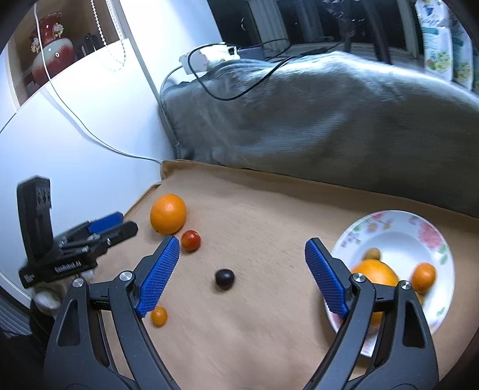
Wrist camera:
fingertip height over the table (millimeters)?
115
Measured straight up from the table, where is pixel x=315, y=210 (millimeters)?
0
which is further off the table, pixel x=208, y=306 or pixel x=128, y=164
pixel x=128, y=164
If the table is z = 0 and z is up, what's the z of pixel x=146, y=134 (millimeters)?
126
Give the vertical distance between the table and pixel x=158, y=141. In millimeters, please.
91
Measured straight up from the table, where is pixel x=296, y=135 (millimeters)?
99
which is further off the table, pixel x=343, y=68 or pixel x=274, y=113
pixel x=343, y=68
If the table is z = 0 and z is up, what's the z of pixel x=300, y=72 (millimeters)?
182
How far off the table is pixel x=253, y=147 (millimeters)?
76
